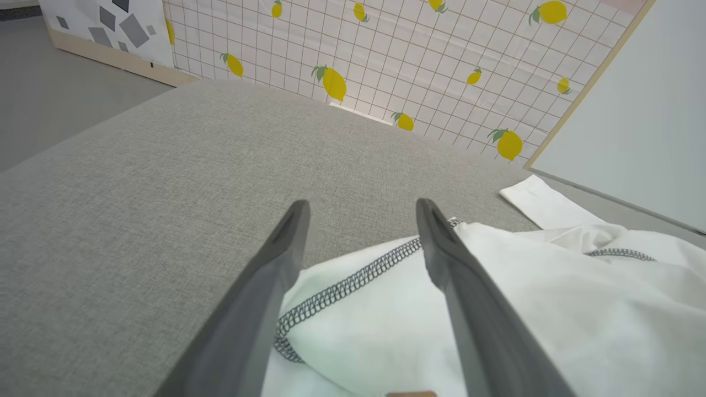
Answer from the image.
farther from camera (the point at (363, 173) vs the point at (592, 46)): the point at (592, 46)
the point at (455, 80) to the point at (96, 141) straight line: 31.4 inches
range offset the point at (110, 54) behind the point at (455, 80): 7.0 inches
